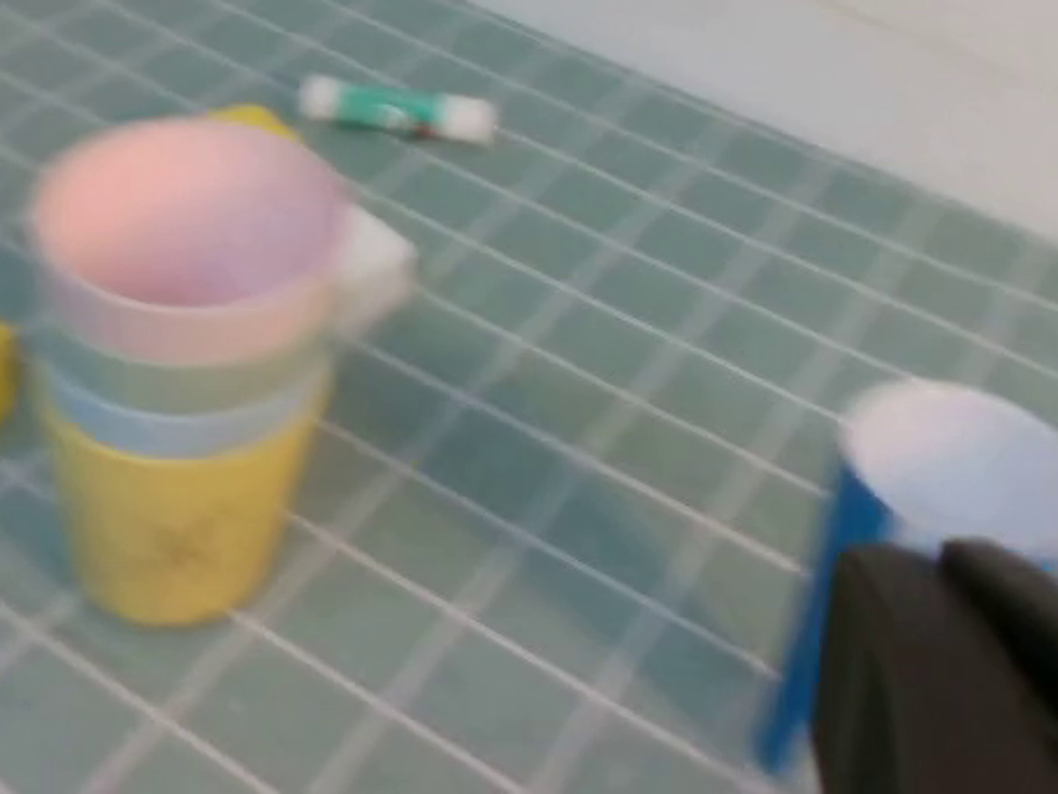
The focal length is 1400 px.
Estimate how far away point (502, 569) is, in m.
0.439
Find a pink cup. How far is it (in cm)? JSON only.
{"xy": [184, 231], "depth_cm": 37.9}
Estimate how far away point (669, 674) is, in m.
0.417
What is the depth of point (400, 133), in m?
0.613
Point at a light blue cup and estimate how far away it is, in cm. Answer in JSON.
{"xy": [943, 458], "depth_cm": 32.8}
